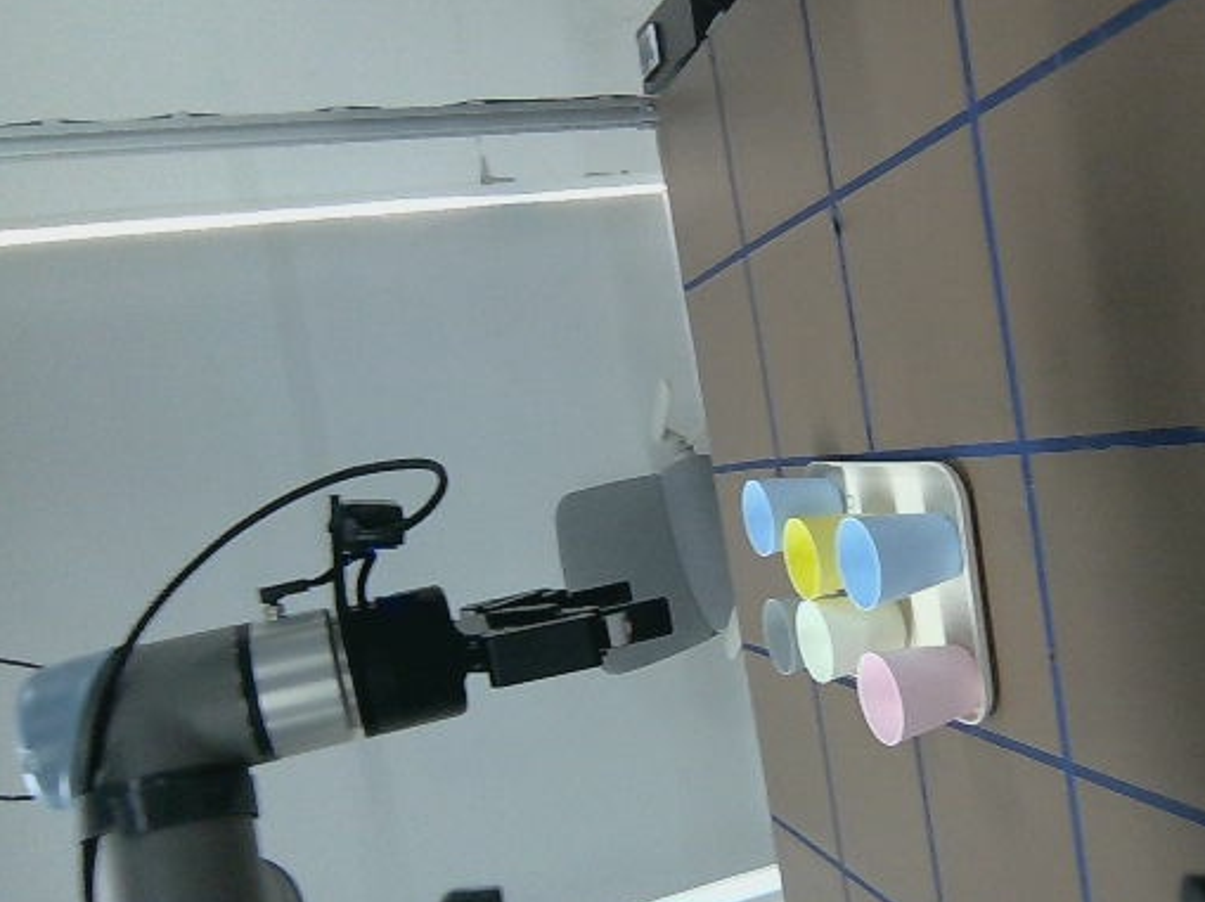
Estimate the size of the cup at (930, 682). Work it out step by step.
Real size: about 10.4 cm
Edge pixels: (860, 705), (977, 667)
Size in pixels = sqrt((977 - 860)^2 + (705 - 667)^2) = 123 px
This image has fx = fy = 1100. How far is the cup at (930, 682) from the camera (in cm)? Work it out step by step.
Depth = focal length * real size / size in pixels = 1100 * 10.4 / 123 = 93.0 cm
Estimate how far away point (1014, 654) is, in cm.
85.6
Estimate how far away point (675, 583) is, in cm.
240.1
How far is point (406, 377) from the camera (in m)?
2.49
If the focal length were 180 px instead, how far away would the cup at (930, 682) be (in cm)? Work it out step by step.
Depth = focal length * real size / size in pixels = 180 * 10.4 / 123 = 15.2 cm
